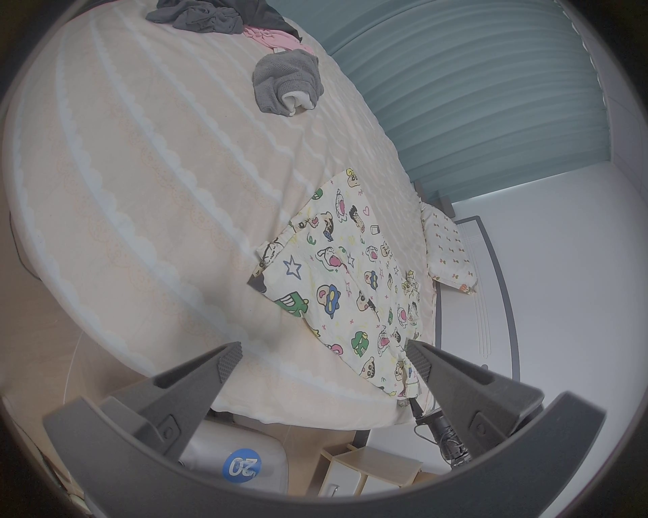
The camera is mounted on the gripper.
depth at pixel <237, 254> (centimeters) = 17.1
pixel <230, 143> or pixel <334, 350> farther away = pixel <334, 350>
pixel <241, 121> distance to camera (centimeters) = 20.1
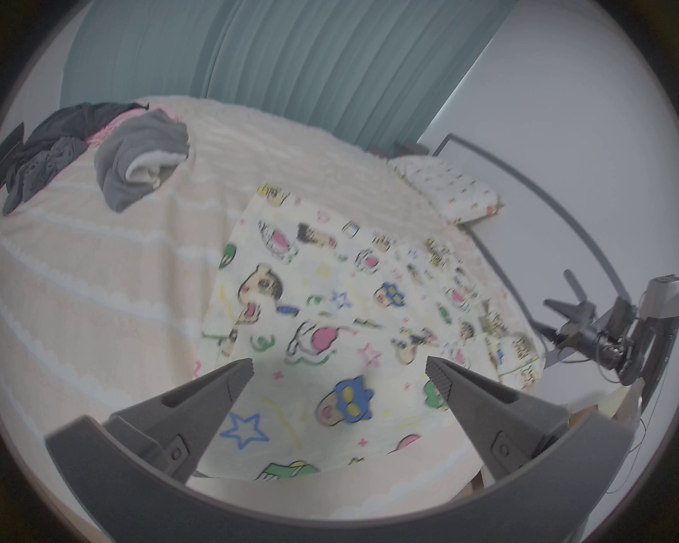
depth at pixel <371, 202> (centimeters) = 46.2
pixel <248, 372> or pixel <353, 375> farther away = pixel <353, 375>
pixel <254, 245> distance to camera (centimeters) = 19.5
